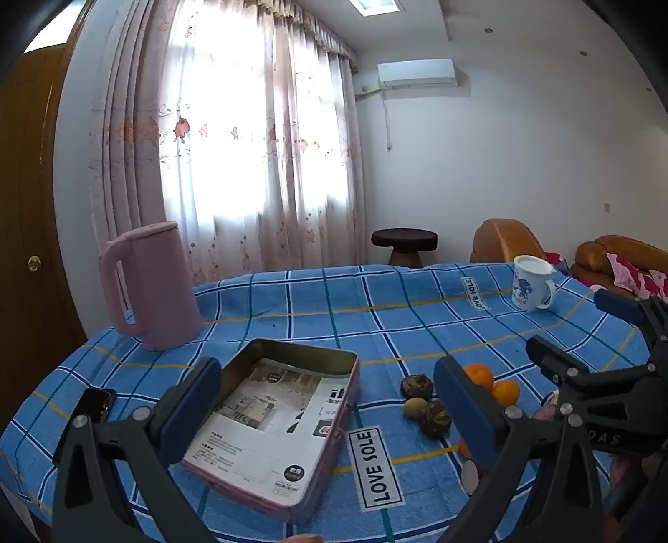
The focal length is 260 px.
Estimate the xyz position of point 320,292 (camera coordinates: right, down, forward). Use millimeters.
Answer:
(-13, 13, 505)

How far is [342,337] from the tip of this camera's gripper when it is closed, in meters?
0.281

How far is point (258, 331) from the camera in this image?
1.428ft

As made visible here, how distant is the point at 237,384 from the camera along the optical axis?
0.990 feet

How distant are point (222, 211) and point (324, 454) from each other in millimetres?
1261

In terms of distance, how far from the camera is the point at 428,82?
1765 mm

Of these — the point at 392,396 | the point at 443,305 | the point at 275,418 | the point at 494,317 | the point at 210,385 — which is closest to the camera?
the point at 210,385

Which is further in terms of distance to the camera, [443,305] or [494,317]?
[443,305]

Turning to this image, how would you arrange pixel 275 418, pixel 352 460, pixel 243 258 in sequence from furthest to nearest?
pixel 243 258
pixel 275 418
pixel 352 460

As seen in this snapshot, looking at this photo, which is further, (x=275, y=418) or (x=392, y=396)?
(x=392, y=396)

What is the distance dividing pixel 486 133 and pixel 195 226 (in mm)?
2573

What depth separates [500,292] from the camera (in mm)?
483

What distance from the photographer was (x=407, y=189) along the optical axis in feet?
7.867

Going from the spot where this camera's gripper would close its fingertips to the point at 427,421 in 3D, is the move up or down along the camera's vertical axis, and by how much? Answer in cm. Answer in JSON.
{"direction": "down", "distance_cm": 9.5}

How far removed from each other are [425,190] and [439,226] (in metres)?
0.389

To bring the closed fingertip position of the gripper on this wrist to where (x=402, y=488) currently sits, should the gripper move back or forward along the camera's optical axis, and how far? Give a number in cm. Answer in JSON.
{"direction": "forward", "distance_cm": 3.0}

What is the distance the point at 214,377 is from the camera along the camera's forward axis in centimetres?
9.4

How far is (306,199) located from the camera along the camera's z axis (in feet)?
5.764

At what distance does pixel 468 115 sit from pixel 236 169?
223.3cm

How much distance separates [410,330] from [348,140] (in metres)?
2.277

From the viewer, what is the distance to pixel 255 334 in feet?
1.401

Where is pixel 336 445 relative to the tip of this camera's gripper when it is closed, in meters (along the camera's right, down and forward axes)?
(0.009, 0.112, 0.072)

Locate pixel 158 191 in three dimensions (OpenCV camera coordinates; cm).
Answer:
(-68.5, -38.1, 82.3)

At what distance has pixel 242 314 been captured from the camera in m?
0.487

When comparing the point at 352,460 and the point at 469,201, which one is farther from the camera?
the point at 469,201

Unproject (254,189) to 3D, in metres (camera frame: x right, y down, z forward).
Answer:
(-0.405, -0.544, 1.326)

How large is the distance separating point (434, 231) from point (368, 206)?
76.0 centimetres
